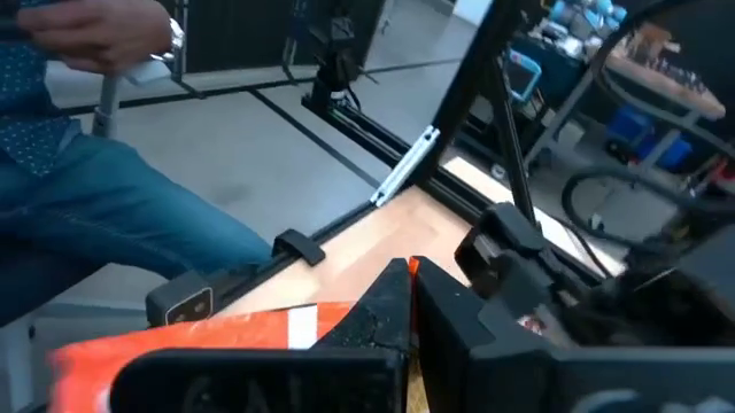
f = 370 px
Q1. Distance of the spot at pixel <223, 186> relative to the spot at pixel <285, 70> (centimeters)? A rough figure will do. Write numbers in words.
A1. One hundred fifty-five centimetres.

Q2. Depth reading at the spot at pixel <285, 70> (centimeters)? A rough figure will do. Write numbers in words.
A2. Two hundred ninety-four centimetres.

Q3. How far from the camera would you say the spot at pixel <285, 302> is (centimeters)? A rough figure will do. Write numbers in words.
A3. Thirty-nine centimetres.

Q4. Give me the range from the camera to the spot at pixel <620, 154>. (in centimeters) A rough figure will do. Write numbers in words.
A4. Two hundred sixty centimetres.

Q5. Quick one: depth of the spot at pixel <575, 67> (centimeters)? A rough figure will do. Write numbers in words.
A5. Two hundred sixteen centimetres.

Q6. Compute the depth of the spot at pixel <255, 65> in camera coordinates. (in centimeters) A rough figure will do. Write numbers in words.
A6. Two hundred seventy-six centimetres.

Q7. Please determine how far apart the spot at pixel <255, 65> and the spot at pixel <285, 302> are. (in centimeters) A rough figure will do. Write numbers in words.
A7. Two hundred seventy-five centimetres.

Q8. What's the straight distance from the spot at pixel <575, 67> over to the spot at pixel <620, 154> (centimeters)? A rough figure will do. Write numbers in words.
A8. Eighty-four centimetres.

